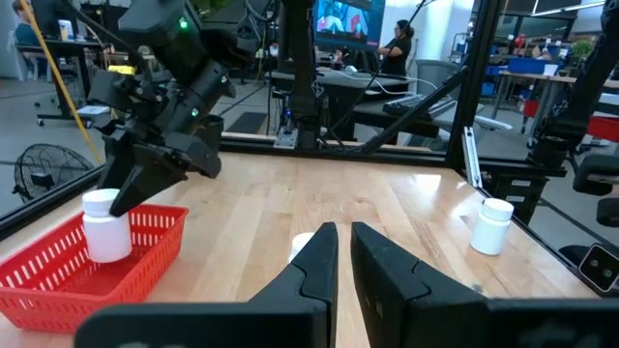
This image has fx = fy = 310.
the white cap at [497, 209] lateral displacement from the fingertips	23.0 centimetres right
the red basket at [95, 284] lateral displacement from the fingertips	23.3 centimetres left
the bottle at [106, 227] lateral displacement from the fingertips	21.4 centimetres left
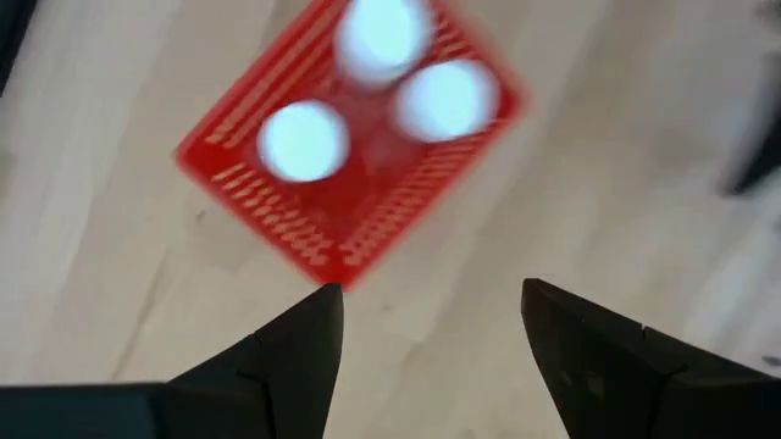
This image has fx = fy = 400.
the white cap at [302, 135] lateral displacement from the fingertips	5.6 centimetres left
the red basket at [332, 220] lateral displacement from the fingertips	5.1 centimetres left
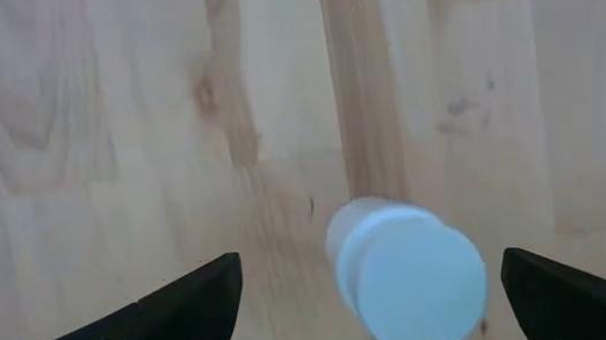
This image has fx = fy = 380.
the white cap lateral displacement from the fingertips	0.8 centimetres right
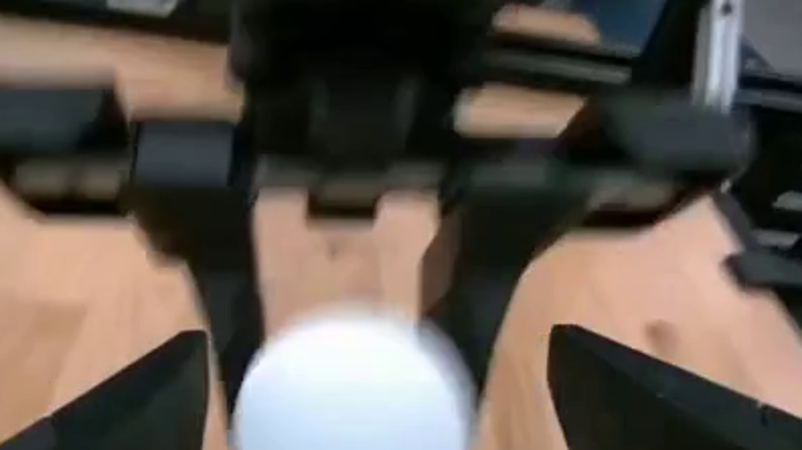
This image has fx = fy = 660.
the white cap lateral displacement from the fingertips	0.4 centimetres left
